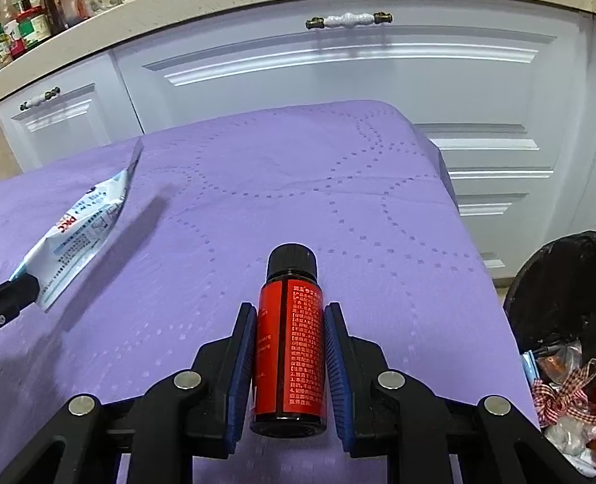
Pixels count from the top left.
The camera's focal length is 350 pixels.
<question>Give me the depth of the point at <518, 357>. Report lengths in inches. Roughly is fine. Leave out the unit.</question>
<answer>5</answer>
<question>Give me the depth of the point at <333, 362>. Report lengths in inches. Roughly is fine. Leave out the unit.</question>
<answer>4</answer>
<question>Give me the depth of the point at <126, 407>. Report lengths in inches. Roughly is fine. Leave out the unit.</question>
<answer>3</answer>
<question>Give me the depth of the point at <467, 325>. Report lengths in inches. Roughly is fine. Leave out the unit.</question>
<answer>6</answer>
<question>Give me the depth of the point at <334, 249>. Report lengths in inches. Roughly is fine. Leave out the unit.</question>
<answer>8</answer>
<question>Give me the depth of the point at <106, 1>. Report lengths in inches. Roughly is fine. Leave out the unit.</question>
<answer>20</answer>
